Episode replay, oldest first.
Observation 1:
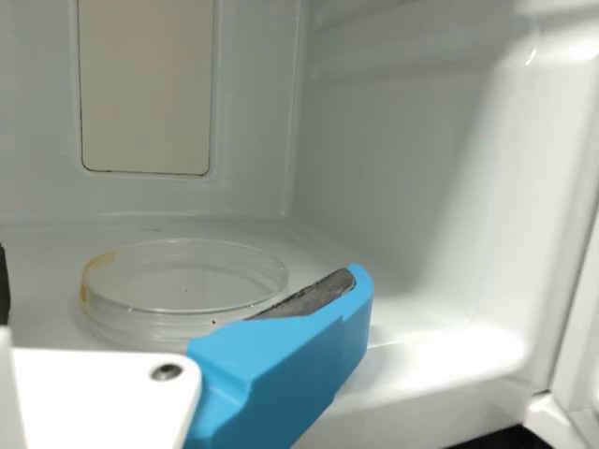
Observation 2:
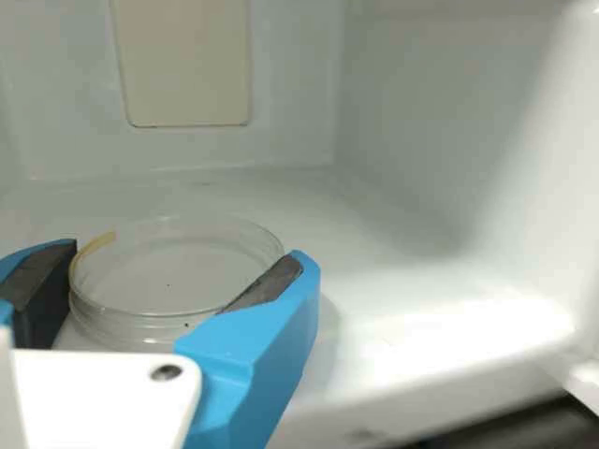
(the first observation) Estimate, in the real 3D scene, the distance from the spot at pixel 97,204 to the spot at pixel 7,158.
~6.4 centimeters
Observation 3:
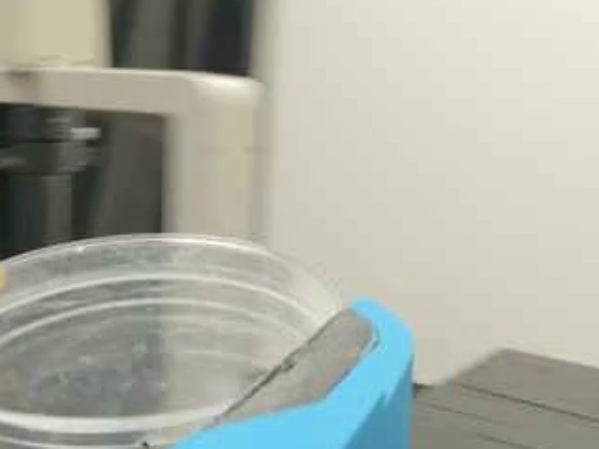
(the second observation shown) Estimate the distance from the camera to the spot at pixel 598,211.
~16.1 centimeters
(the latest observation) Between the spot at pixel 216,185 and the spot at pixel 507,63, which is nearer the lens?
The spot at pixel 216,185
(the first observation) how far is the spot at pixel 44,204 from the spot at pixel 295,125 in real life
~20.2 centimeters
